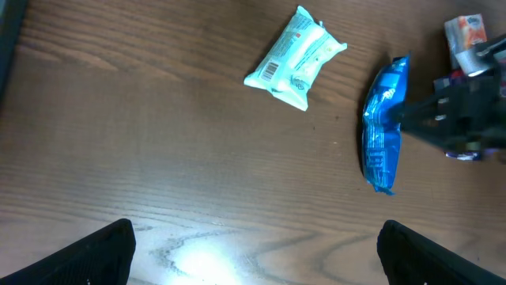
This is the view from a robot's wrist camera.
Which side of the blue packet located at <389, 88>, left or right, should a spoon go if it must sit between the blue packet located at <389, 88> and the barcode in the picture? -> left
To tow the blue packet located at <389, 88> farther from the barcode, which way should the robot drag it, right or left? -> right
